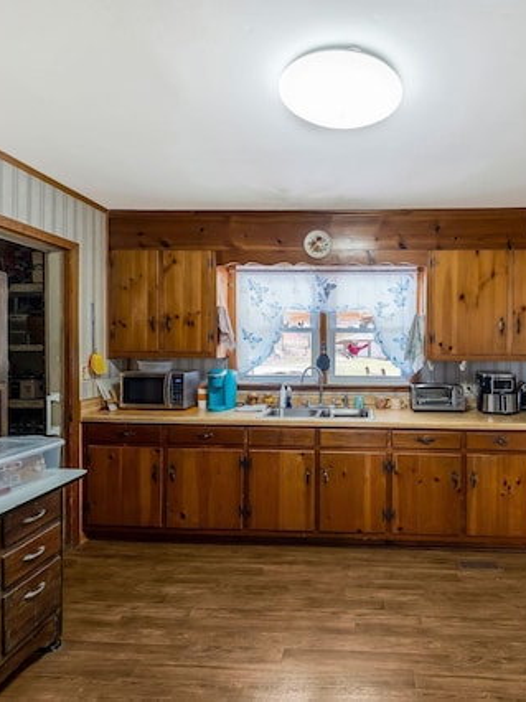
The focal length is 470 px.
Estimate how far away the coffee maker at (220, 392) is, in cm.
365.2
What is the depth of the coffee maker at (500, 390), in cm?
351.2
